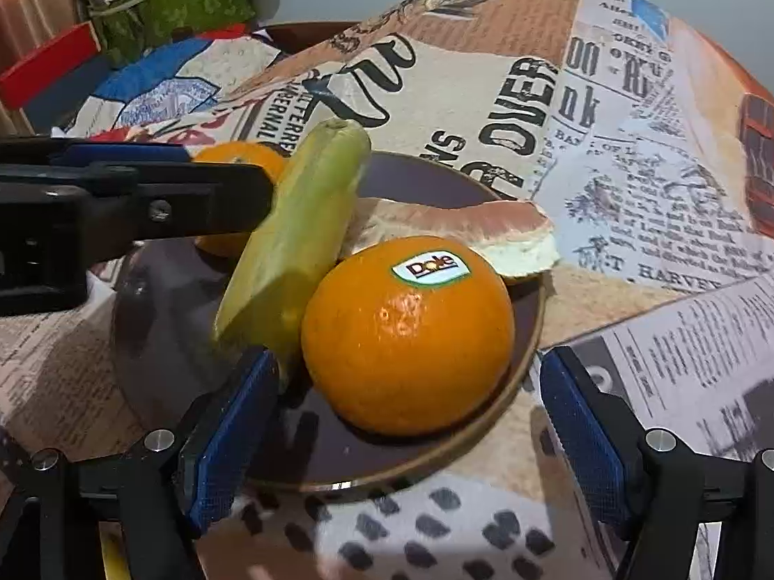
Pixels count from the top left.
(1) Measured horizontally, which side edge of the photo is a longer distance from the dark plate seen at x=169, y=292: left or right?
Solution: right
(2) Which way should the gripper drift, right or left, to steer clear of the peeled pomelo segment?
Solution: left
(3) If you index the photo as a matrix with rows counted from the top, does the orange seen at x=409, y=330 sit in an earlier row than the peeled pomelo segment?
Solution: no
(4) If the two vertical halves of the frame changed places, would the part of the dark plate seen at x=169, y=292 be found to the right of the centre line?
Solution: yes
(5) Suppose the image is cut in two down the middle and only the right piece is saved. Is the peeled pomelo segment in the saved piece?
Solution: yes
